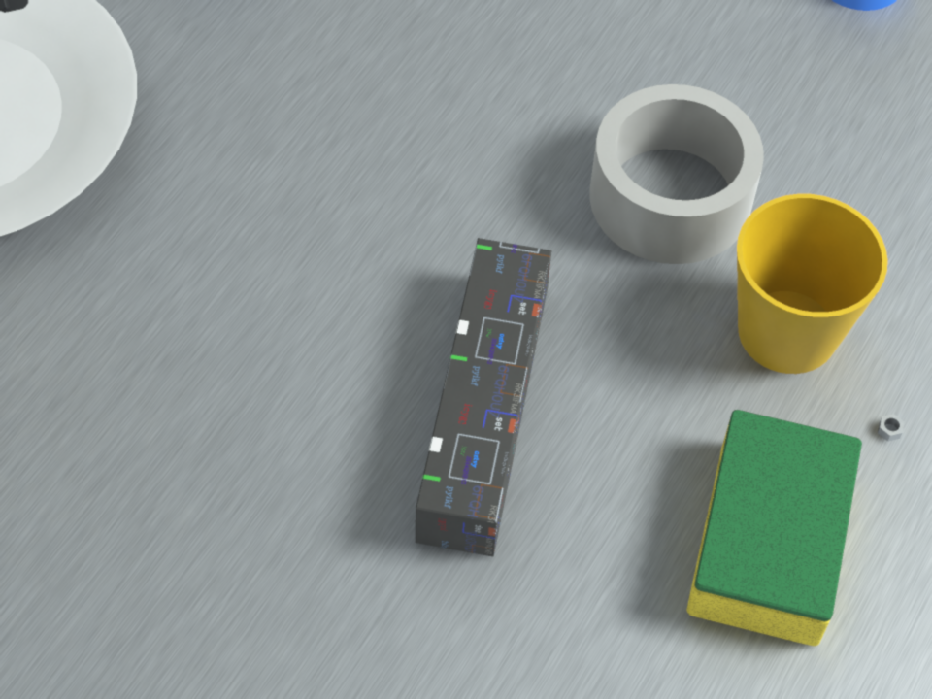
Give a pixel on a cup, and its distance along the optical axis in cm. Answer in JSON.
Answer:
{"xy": [804, 274], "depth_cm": 108.9}

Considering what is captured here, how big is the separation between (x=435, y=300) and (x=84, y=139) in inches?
9.46

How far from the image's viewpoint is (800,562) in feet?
3.179

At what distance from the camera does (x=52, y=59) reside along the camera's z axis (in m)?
1.180

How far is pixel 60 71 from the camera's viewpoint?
1.175 metres

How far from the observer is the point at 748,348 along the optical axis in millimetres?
1077

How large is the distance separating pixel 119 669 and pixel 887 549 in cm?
41.6

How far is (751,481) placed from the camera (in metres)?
0.994

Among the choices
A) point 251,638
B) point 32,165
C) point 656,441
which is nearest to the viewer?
point 251,638

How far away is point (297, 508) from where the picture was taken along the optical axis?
40.20 inches

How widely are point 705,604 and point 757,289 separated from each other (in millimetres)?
173

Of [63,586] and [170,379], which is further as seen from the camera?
[170,379]

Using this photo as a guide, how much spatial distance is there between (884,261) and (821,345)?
0.190 feet

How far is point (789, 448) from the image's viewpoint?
39.59 inches

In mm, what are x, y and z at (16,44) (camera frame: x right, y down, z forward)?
(-287, -195, 1189)

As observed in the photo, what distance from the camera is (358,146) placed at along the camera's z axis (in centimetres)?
115.7

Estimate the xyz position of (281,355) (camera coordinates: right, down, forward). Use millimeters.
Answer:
(-106, 4, 1074)

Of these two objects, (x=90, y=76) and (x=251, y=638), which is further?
(x=90, y=76)
